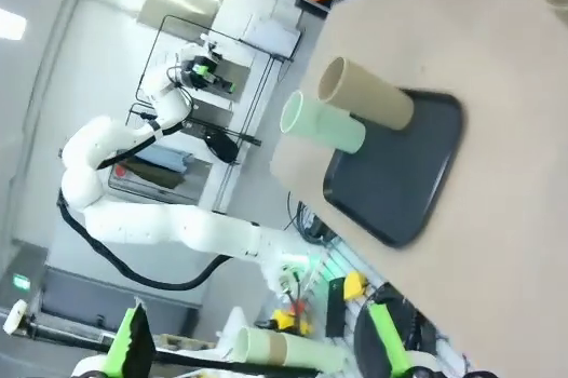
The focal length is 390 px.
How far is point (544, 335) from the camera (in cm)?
31.0
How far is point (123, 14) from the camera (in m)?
3.77
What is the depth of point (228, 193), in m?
4.67
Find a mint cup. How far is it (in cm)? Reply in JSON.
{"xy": [312, 119], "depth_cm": 71.0}
